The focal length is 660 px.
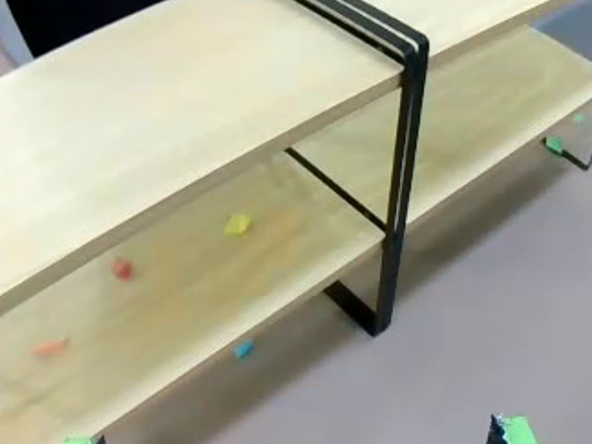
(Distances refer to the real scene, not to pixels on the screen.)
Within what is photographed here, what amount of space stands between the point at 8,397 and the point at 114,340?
0.10 m

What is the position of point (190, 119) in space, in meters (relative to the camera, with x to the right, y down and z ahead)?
(-0.067, -0.066, 0.417)

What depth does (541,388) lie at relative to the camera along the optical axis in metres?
0.65

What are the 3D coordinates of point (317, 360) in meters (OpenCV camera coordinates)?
(0.022, 0.144, 0.680)

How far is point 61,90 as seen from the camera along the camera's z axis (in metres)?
0.45

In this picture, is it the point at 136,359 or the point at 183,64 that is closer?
the point at 183,64

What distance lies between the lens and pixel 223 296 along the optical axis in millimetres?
543

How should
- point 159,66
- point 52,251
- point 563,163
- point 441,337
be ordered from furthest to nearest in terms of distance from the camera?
point 563,163 > point 441,337 > point 159,66 > point 52,251

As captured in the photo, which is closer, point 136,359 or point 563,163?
point 136,359

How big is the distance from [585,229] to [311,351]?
0.39 m

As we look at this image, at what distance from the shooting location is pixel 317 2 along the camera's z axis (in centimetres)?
48.2

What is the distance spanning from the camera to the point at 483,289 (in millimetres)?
737

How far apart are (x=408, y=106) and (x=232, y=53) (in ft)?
0.43

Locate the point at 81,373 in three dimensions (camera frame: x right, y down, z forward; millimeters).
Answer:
(-170, 118, 496)

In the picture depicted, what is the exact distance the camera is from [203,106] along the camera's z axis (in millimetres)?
424

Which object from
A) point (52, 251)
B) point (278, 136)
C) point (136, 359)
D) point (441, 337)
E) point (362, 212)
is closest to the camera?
point (52, 251)

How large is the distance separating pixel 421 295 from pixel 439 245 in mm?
78

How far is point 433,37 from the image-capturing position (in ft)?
1.56

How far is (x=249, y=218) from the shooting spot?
59.9 cm

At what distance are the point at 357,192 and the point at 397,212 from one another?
0.07 metres

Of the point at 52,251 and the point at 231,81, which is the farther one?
the point at 231,81

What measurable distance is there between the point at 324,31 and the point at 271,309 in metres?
0.22

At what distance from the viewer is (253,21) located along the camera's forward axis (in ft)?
1.62
